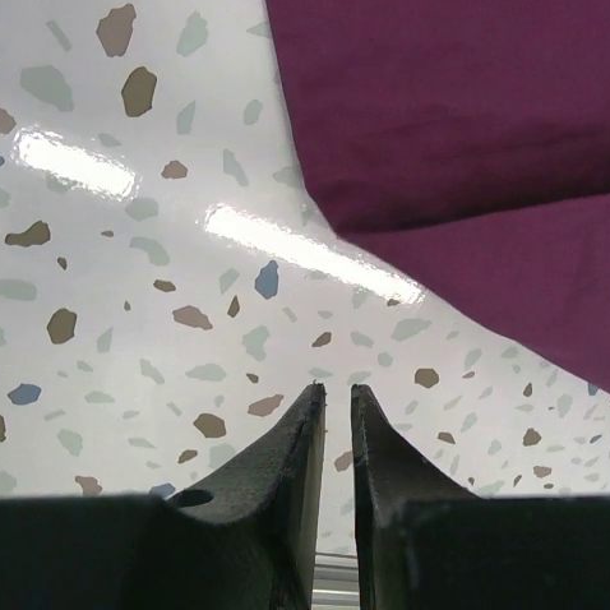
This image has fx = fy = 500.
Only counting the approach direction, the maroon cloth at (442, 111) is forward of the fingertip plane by 15.2 centimeters.
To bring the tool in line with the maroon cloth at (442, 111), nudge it right.
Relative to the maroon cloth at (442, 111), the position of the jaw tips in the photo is lower.
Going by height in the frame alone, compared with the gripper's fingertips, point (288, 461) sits lower.
